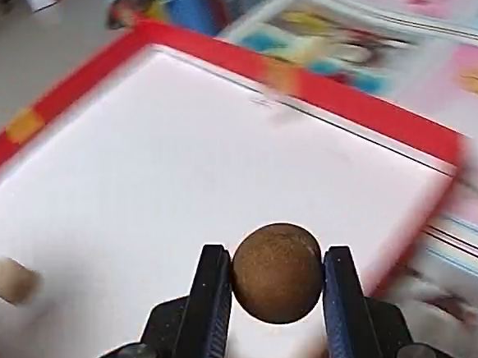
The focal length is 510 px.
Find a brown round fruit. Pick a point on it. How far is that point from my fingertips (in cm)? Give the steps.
Where the fingertips would meet: pixel (280, 268), depth ≈ 12.9 cm
Brown round fruit: pixel (274, 264), depth ≈ 11.3 cm
Ahead = object depth - fingertip depth = 11.3 - 12.9 = -1.6 cm
Right of the fingertips ≈ -0.1 cm
Down from the fingertips ≈ -0.5 cm
Straight-line distance = √(ahead² + right² + down²) = √((-1.6)² + (-0.1)² + (-0.5)²) = 1.7 cm
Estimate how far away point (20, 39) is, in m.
2.741
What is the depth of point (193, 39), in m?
0.348
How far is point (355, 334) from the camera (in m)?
0.086
